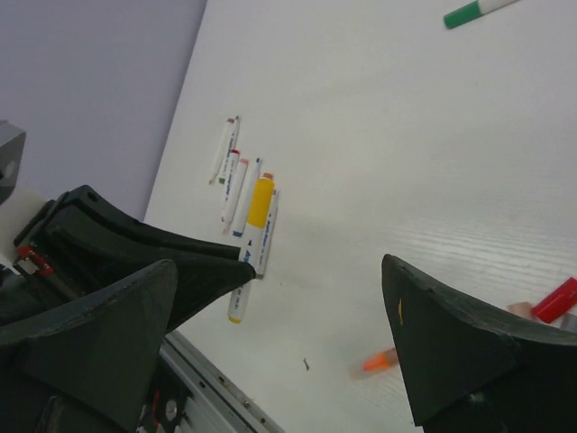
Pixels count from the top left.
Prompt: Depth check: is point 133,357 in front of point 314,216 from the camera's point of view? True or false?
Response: true

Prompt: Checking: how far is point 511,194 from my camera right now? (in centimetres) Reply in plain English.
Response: The distance between the lens and point 511,194 is 24.8 centimetres.

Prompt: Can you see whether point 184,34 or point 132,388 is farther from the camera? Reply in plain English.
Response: For point 184,34 versus point 132,388, the deeper object is point 184,34.

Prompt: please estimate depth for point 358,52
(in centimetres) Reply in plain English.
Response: The range from the camera to point 358,52 is 40.0 centimetres.

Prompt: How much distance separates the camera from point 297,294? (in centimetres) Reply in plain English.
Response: Point 297,294 has a depth from the camera of 38.1 centimetres.

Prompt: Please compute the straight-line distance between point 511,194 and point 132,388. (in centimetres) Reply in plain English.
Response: As the crow flies, point 511,194 to point 132,388 is 25.7 centimetres.

